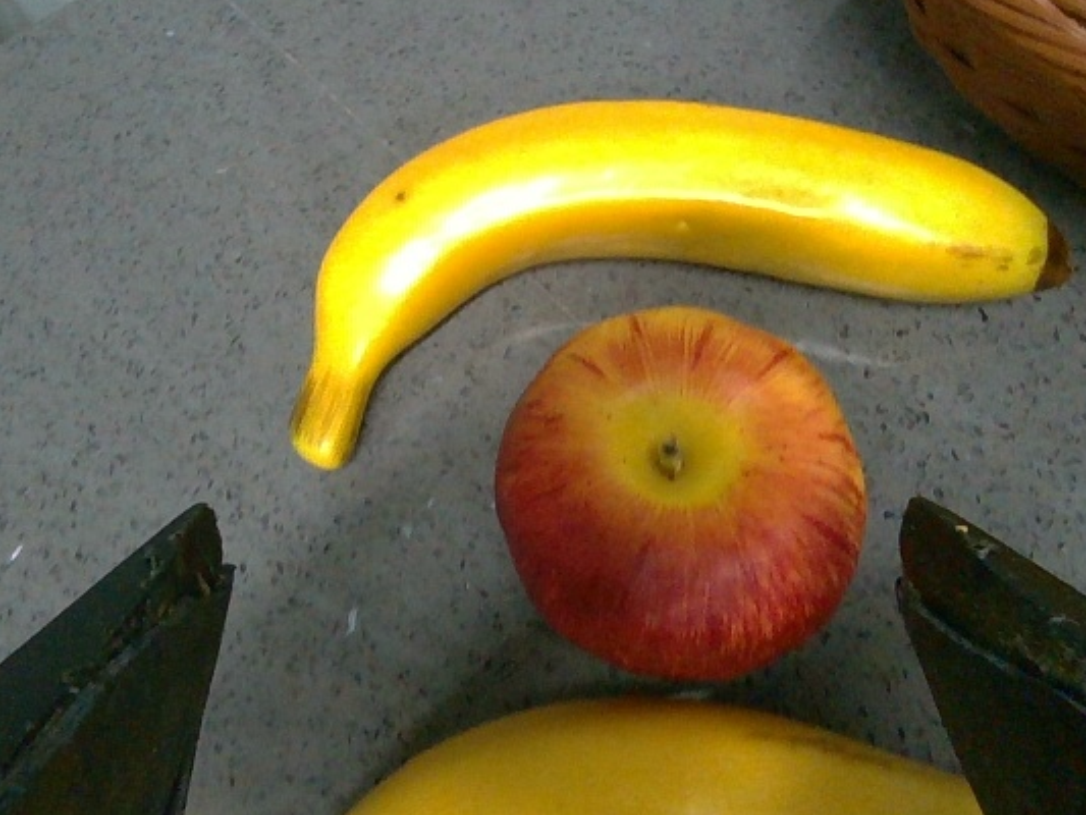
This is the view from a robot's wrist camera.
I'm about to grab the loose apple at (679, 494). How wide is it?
6.1 centimeters
